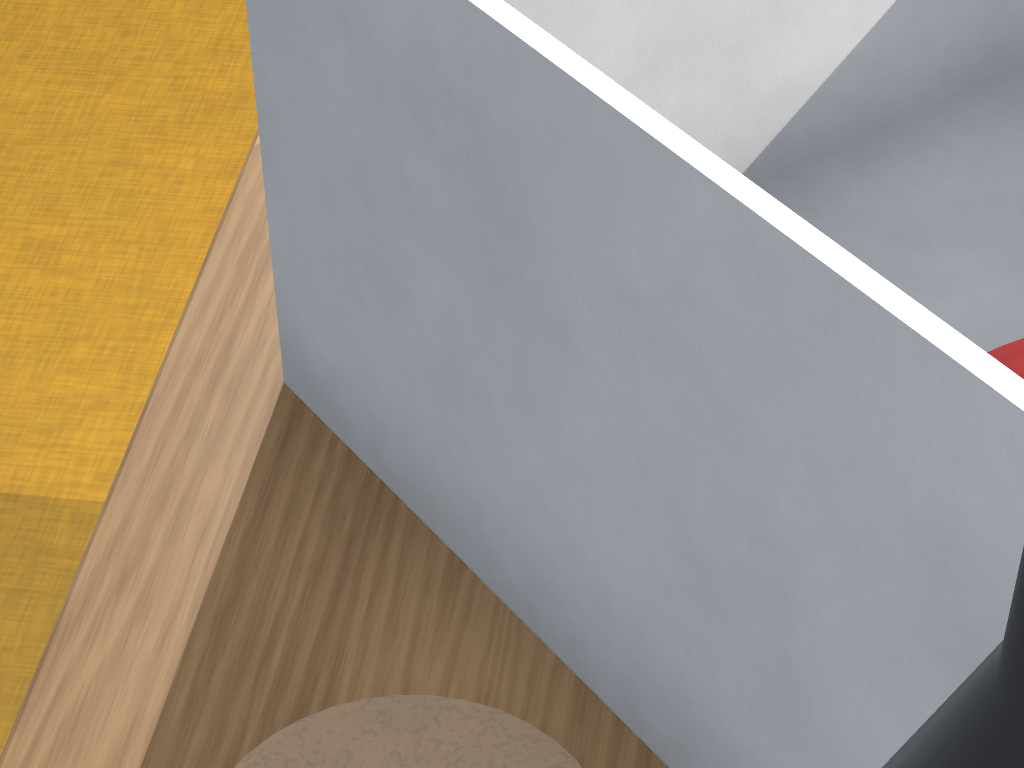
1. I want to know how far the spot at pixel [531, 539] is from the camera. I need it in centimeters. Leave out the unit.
59.0
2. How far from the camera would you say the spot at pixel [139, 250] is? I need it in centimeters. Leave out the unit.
229.7
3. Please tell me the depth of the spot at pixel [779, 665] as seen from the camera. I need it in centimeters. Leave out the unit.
51.2
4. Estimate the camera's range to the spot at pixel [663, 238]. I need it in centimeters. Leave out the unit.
48.5
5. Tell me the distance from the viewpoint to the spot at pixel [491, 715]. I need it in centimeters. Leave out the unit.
58.3
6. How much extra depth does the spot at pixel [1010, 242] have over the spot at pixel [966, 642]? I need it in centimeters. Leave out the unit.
27.4
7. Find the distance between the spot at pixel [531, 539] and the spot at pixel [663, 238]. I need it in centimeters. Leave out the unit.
12.6
